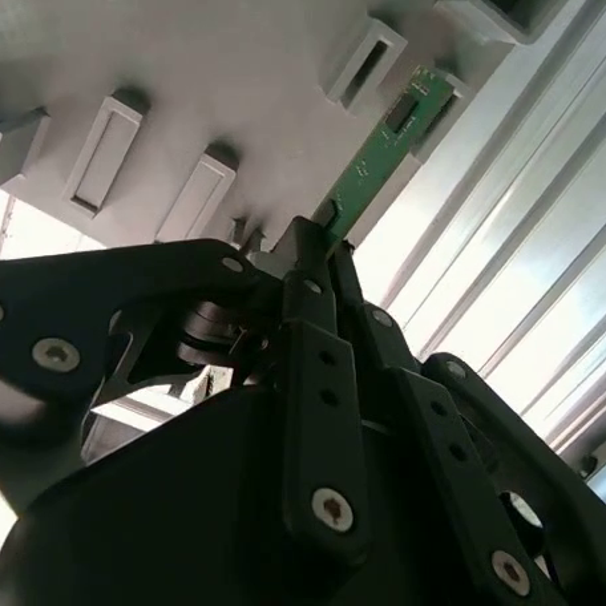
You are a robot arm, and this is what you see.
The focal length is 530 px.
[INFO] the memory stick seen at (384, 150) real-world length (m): 0.055
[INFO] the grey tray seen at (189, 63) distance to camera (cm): 22.7
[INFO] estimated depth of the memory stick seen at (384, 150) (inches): 6.2
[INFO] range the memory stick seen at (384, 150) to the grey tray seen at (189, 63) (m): 0.114
